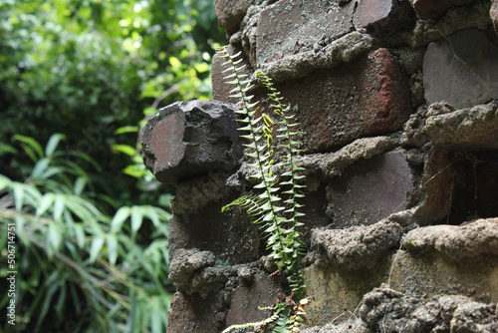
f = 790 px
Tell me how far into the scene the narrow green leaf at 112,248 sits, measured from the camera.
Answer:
approximately 2.082 meters
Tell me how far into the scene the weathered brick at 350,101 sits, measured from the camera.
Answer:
approximately 0.945 meters
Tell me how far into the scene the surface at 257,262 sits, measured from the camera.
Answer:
approximately 1.008 meters
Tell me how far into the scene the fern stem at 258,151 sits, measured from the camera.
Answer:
approximately 0.972 meters
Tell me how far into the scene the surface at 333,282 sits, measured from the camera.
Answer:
approximately 0.906 meters
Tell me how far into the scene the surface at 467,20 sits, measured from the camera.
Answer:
approximately 0.855 meters
